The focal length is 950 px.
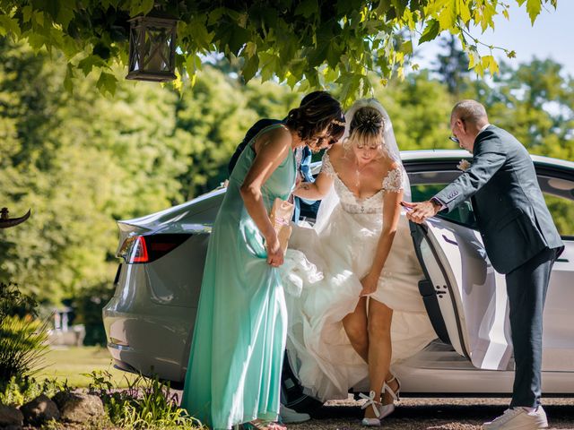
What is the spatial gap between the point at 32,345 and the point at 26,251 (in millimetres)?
28113

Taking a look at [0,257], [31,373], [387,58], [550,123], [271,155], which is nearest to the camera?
[271,155]

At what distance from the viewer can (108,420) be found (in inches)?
211

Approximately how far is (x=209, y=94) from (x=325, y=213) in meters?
44.7

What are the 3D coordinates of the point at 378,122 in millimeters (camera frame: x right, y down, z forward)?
(623, -636, 6504)

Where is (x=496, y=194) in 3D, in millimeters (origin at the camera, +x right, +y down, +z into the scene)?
(1353, -130, 6137)

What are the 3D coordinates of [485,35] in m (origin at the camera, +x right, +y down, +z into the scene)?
(1.41, -1.28, 6.76)

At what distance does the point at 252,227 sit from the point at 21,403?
1.78 m

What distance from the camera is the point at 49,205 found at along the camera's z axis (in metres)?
34.9

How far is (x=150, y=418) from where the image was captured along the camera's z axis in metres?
5.41

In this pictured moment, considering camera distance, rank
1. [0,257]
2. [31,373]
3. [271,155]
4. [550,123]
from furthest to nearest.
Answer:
[550,123]
[0,257]
[31,373]
[271,155]

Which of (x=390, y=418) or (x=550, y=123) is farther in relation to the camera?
(x=550, y=123)

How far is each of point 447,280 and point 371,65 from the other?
1843 millimetres

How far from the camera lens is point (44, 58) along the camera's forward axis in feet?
114

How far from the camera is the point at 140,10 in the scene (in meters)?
5.45

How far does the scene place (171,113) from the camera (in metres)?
46.7

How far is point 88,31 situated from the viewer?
679 cm

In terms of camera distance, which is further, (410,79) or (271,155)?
(410,79)

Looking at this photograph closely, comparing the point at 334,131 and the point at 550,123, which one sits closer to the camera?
the point at 334,131

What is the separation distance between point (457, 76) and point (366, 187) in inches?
2629

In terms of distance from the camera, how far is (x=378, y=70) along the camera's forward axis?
8797 mm

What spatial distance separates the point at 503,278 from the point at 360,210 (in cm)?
108

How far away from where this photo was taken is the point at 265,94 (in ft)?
172
